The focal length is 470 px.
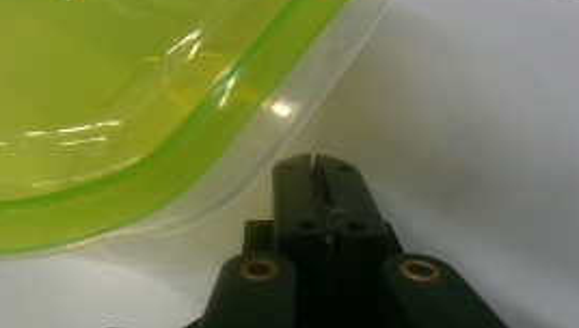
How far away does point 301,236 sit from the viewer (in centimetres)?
7.8

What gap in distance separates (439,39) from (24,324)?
13.9 centimetres

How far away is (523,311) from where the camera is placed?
3.99 inches

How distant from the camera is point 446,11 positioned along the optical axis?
0.146 metres

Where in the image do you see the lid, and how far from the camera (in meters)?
[76, 78], 0.153 meters

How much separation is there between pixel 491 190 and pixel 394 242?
0.145 feet

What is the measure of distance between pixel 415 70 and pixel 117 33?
0.101 meters

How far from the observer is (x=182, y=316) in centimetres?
10.0

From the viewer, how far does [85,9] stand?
0.170m

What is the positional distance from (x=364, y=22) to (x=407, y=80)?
0.022 m

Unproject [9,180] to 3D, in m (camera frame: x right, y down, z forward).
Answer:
(-0.079, 0.005, 0.128)

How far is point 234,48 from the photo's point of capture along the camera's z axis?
0.475 ft

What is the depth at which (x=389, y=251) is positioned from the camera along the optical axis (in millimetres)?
81

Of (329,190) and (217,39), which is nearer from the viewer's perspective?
(329,190)

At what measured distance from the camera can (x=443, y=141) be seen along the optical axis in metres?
0.124

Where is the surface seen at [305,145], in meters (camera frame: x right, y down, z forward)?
(0.004, -0.004, 0.115)

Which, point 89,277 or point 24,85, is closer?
point 89,277

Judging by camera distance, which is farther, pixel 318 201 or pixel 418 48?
pixel 418 48
